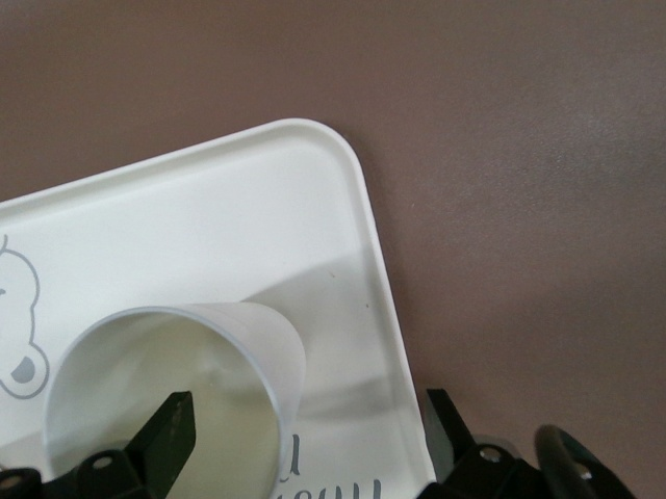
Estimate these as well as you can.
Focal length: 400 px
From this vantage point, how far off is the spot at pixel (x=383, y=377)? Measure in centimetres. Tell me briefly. 19.2 cm from the camera.
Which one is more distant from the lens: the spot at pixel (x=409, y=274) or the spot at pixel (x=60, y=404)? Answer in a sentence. The spot at pixel (x=409, y=274) is more distant.
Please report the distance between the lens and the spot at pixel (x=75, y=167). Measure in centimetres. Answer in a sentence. Its depth is about 21.6 cm.
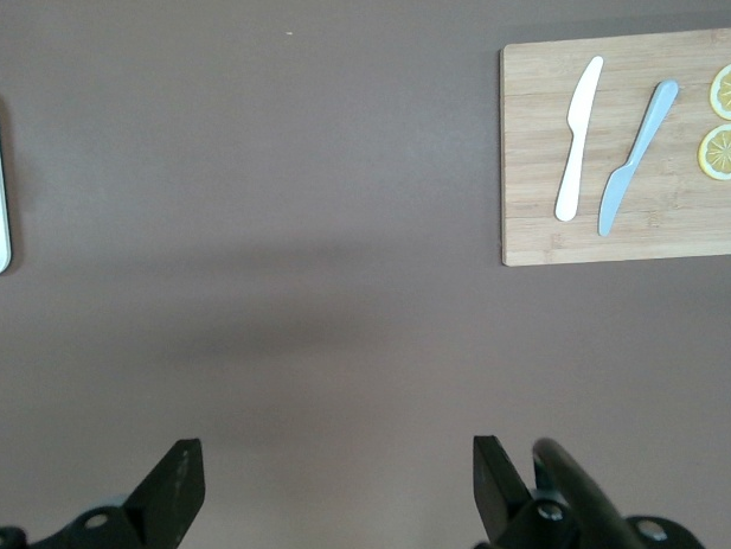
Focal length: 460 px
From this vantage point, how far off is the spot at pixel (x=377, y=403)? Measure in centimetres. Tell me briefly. 56.9 cm from the camera.
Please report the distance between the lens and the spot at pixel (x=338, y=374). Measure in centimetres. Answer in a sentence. Its depth is about 56.4 cm.
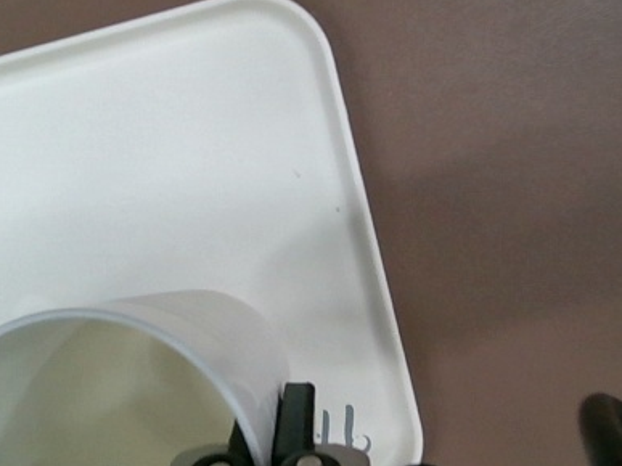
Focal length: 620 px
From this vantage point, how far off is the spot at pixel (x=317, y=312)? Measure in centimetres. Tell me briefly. 26.7 cm from the camera.
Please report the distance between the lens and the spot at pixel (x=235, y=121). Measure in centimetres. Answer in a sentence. Its depth is about 25.6 cm.
